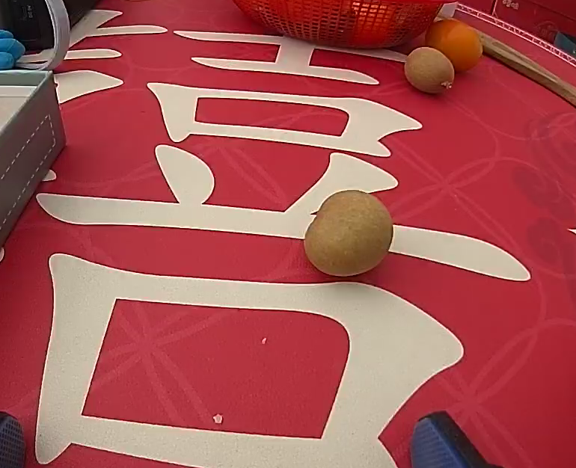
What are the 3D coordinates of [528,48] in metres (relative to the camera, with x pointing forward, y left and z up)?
(0.350, -0.220, 0.170)

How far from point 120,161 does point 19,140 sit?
4.5 cm

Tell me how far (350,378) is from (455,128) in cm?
15.3

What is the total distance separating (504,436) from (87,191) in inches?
6.52

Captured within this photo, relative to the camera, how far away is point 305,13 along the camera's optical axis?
238 millimetres

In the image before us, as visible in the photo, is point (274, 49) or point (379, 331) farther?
point (274, 49)

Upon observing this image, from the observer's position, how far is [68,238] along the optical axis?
0.14m

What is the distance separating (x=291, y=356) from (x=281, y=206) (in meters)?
0.06

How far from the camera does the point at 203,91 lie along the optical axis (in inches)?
8.48

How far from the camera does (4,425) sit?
8.6 cm

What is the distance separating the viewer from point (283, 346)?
12.8cm

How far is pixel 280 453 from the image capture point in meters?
0.11

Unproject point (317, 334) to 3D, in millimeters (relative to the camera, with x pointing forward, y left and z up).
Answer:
(132, -9, -29)

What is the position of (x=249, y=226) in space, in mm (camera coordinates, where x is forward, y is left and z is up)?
(157, 13, 2)

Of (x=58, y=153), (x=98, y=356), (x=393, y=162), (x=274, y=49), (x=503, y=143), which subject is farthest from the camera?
(x=274, y=49)

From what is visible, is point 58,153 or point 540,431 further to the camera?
point 58,153

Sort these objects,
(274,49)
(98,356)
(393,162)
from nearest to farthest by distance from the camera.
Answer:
(98,356)
(393,162)
(274,49)

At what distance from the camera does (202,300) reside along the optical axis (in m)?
0.14

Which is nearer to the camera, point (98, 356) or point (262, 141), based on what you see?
point (98, 356)

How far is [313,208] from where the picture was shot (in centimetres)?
16.7

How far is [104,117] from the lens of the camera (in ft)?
0.64

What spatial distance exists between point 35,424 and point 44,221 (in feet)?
0.25

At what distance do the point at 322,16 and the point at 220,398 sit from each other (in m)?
0.21
